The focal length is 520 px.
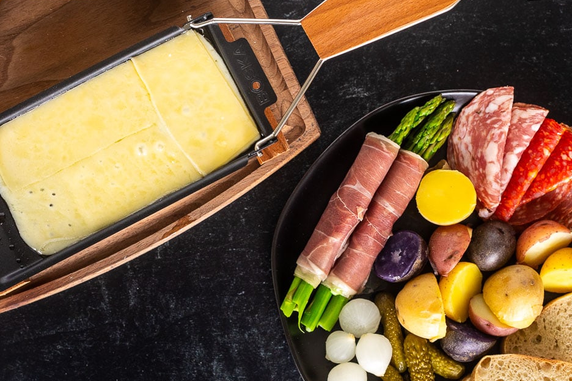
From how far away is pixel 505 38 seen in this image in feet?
7.65

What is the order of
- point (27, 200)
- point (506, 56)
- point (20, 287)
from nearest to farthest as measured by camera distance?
point (27, 200) < point (20, 287) < point (506, 56)

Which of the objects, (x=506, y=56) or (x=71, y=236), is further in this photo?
(x=506, y=56)

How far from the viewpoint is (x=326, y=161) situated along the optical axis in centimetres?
216

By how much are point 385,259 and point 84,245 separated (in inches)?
46.7

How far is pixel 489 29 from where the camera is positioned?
7.63 ft

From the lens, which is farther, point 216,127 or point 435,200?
point 435,200

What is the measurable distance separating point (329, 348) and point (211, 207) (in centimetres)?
80

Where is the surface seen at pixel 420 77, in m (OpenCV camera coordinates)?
(0.59, -0.50, 2.30)

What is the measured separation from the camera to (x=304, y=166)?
2275mm

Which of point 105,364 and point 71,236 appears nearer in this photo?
point 71,236

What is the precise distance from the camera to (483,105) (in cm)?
210

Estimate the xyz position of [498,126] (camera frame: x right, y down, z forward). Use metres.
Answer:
(0.82, -0.25, 2.03)

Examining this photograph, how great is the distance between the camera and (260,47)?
1887 mm

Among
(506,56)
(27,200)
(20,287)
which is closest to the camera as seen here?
(27,200)

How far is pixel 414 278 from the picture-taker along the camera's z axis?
2168 mm

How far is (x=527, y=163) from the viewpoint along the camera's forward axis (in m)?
2.08

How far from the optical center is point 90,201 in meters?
1.63

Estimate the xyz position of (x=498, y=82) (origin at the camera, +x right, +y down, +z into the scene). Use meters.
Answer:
(0.94, -0.48, 2.33)

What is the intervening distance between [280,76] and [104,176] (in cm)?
73

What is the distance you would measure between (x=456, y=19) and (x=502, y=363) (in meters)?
1.47

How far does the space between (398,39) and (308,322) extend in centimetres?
129

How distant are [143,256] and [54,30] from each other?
990 mm
